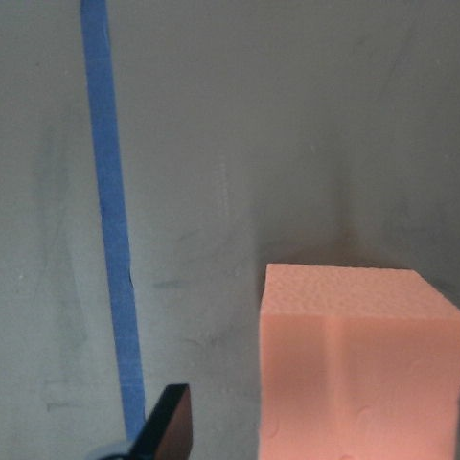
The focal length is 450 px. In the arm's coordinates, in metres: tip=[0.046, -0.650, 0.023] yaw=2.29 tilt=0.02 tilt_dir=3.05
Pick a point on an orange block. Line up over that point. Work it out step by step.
Orange block: pixel (363, 345)
Where the gripper would land: (323, 391)
Gap right in the picture ≈ 0.009 m
Gap up in the picture ≈ 0.029 m
Picture right, in the arm's axes = (cos(yaw), sin(yaw)) = (cos(2.29), sin(2.29)) = (-0.659, 0.752)
Picture up, in the arm's axes = (-sin(yaw), cos(yaw)) = (-0.752, -0.659)
Move = gap right × picture right + gap up × picture up = 0.009 × (-0.659, 0.752) + 0.029 × (-0.752, -0.659) = (-0.028, -0.012) m
Goal = tip + move = (0.046, -0.650) + (-0.028, -0.012) = (0.018, -0.662) m
Distance to move = √((-0.028)² + (-0.012)²) = 0.030 m
Lined up before the move (within 0.02 m)? 0.030 ≥ 0.02, so no
